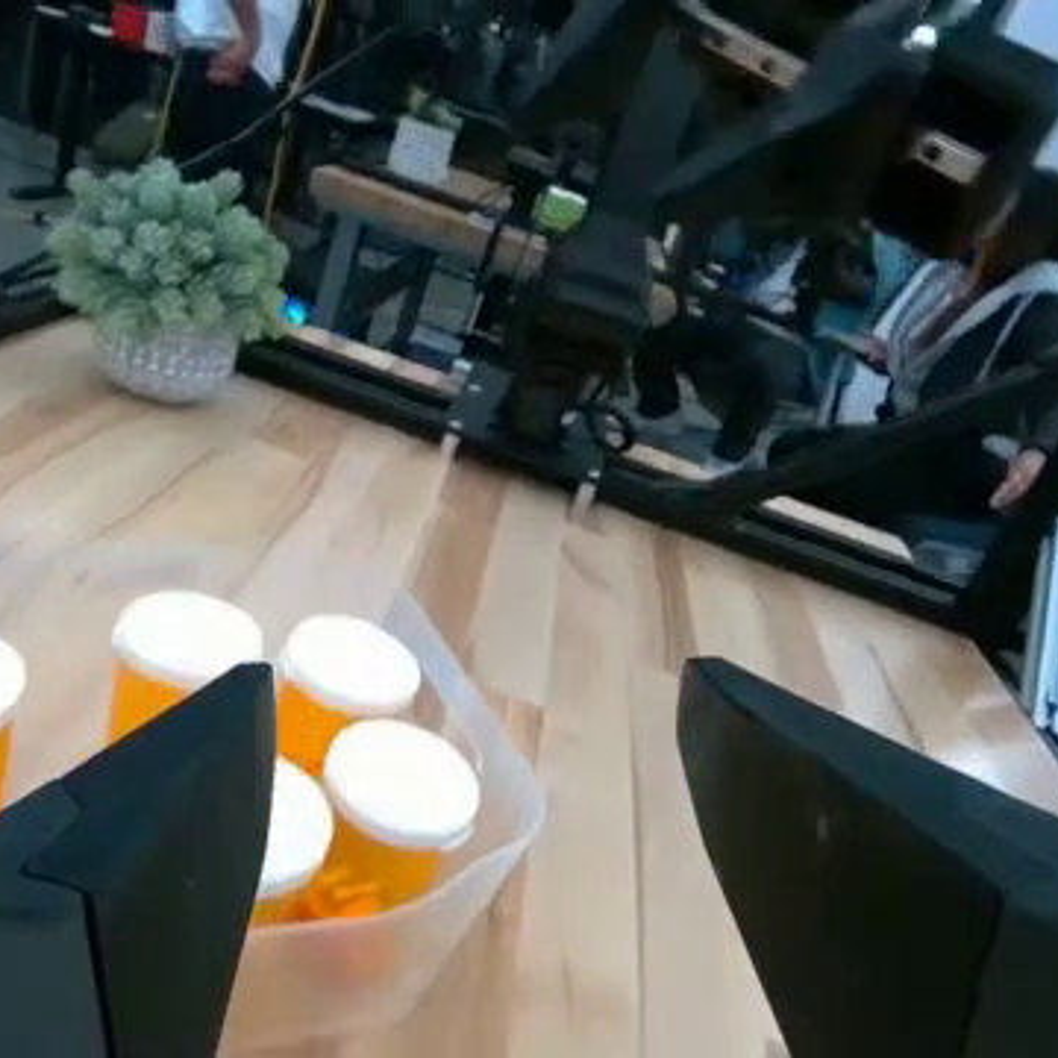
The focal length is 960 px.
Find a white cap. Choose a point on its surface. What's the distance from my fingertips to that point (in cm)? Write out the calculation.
Where the fingertips would meet: pixel (489, 704), depth ≈ 11.0 cm
White cap: pixel (398, 774), depth ≈ 26.8 cm
Forward = object depth − fingertip depth = 26.8 − 11.0 = 15.8 cm
Right of the fingertips ≈ -1.1 cm
Down from the fingertips ≈ 4.8 cm
Total distance = √(forward² + right² + down²) = √(15.8² + (-1.1)² + 4.8²) = 16.5 cm
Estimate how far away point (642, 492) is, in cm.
72.1
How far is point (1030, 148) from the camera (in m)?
0.263
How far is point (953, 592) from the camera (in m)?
0.726
